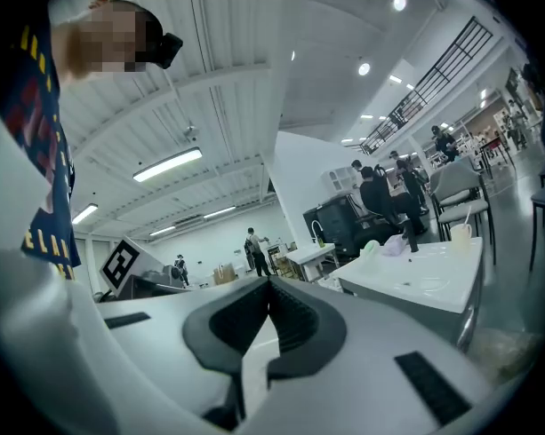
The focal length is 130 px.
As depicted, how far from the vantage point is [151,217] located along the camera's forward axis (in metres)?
3.53

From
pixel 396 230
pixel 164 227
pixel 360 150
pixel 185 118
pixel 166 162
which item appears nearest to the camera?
pixel 396 230

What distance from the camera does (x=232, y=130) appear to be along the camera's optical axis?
183.5cm

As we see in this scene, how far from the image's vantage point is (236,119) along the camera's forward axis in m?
1.65

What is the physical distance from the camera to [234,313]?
7.1 centimetres

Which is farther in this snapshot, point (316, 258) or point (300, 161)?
point (300, 161)

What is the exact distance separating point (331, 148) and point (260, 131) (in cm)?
258.2

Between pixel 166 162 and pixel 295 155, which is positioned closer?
pixel 166 162

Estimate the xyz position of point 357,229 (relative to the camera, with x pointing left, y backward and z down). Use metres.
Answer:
(-1.263, -1.790, 0.186)

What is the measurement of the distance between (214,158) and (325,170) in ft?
8.93

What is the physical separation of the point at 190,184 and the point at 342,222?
9.741 feet

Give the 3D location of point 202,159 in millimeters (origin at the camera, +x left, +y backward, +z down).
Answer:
(1316, -2210, -1082)

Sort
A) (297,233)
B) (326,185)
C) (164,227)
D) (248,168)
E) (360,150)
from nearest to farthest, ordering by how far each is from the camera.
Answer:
(297,233)
(248,168)
(326,185)
(164,227)
(360,150)

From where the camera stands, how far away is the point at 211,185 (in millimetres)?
3333

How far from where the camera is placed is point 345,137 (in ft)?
22.55

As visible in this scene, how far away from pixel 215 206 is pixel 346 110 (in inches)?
304.08

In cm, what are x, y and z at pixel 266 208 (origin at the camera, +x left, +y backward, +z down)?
(24.2, -517.3, -36.3)

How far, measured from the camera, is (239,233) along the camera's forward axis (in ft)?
16.30

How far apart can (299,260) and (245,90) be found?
2.14m

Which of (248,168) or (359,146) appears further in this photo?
(359,146)

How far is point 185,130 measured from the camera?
119.0 cm

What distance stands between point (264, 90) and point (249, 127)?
0.73m

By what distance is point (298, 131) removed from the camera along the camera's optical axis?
20.488ft
